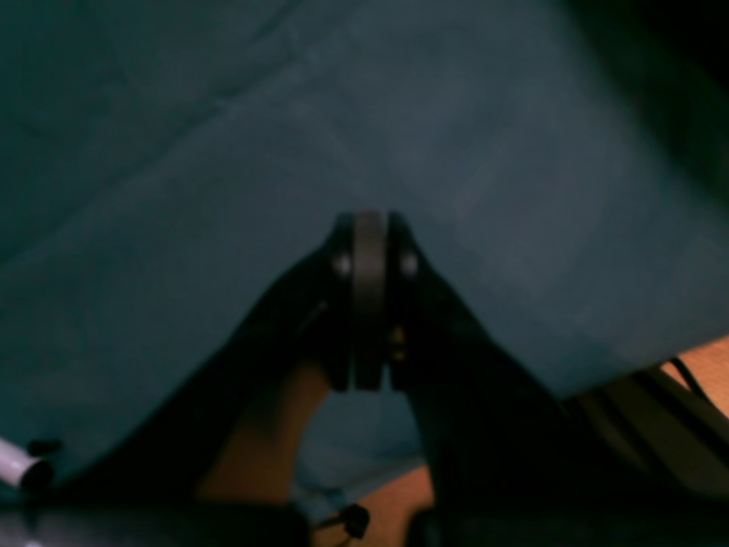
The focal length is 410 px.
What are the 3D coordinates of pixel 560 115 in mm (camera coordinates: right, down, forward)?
(67, -54, 141)

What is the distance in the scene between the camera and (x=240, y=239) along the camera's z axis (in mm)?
180

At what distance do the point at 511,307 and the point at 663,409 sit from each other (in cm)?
15.3

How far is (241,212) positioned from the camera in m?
0.178

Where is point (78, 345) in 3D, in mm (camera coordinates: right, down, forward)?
(-148, 37, 214)

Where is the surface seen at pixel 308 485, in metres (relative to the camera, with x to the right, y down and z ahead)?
(-0.027, 0.101, 0.196)

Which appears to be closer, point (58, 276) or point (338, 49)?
point (338, 49)

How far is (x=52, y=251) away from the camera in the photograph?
0.207m

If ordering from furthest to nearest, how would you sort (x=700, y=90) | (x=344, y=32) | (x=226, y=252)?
(x=226, y=252)
(x=344, y=32)
(x=700, y=90)

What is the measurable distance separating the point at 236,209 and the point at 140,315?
0.075 metres

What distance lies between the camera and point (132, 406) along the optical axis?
0.211 metres

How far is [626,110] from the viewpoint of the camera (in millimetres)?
136

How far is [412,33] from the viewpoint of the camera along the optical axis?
149mm

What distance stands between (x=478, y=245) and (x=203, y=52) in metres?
0.136

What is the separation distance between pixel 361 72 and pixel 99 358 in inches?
7.38

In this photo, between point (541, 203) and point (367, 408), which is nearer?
point (541, 203)

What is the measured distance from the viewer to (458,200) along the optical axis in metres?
0.154

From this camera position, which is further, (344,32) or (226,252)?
(226,252)

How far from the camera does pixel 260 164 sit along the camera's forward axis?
17.2 cm

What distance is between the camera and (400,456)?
0.181 meters

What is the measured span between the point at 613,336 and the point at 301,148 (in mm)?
138

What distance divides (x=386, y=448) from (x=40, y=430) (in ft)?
0.649

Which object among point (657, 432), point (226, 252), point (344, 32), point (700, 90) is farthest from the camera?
point (657, 432)
